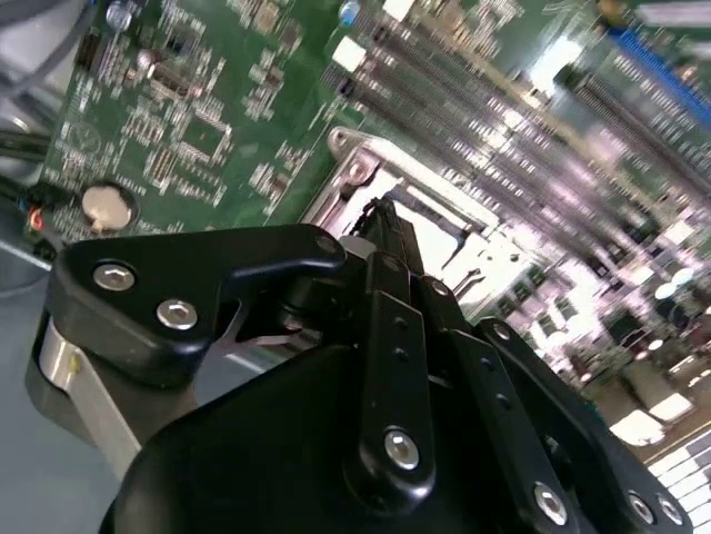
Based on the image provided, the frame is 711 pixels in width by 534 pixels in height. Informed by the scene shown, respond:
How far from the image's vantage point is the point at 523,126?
16.9cm

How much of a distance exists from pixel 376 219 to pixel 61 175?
0.450ft

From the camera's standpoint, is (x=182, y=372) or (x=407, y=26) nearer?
(x=182, y=372)

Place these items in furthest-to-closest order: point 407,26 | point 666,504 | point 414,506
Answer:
point 407,26, point 666,504, point 414,506

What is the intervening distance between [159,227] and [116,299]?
13.7cm

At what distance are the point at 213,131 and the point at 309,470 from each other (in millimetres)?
147

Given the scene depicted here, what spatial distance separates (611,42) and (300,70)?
0.11m

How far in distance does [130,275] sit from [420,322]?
0.06 m

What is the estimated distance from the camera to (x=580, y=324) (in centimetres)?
21.1

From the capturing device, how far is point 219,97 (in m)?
0.17

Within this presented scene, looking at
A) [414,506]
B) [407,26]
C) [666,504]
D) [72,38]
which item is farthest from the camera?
[72,38]

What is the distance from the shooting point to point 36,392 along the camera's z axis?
84 mm

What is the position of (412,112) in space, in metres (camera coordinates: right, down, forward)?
(0.022, -0.057, 0.167)

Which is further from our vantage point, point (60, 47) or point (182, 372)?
point (60, 47)

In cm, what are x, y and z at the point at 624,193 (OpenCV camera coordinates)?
(11.4, -3.0, 18.3)

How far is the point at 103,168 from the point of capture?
183mm

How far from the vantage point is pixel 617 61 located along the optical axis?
159 millimetres

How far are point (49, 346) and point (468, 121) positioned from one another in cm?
15.0

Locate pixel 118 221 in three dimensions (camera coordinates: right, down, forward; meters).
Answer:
(-0.102, -0.018, 0.189)

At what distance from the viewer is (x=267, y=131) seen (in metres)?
0.17

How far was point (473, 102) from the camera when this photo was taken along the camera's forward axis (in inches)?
6.47

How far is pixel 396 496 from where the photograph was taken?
60 mm

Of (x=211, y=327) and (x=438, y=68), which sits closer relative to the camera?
(x=211, y=327)
